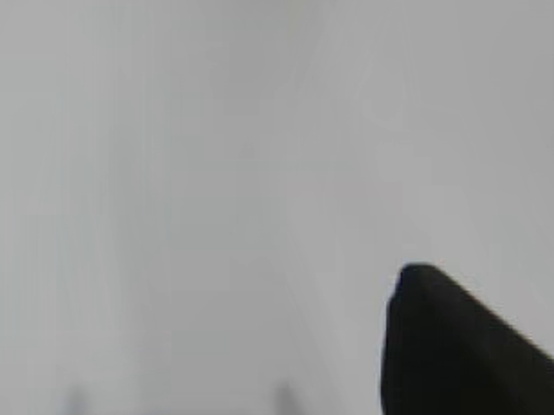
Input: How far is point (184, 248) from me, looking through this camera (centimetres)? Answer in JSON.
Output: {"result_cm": 29.5}
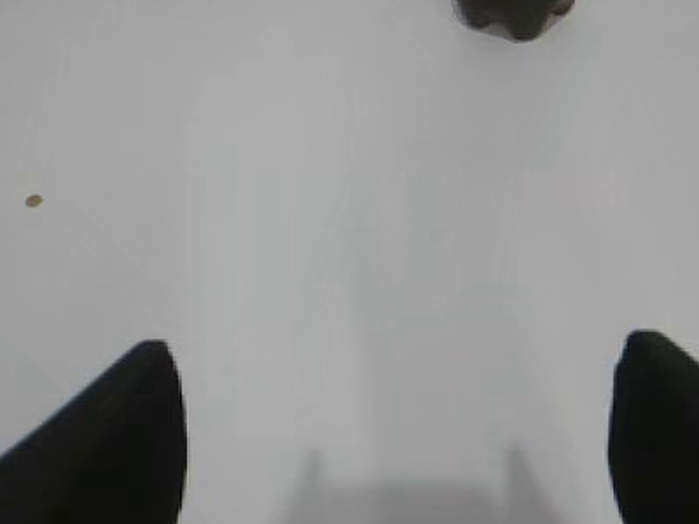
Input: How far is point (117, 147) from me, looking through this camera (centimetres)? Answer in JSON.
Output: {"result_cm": 36.3}
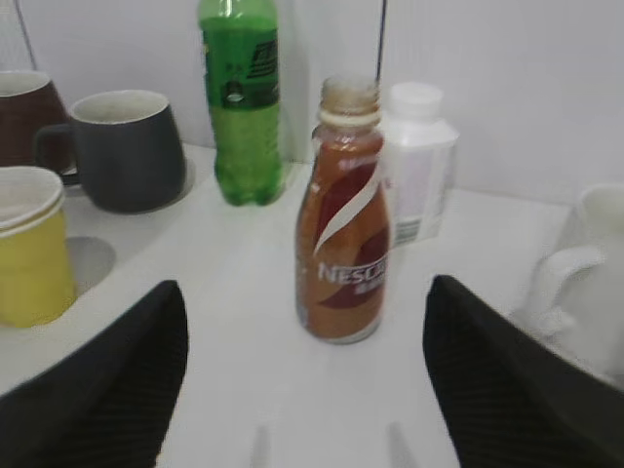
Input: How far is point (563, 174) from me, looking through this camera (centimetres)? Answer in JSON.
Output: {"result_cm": 46.7}
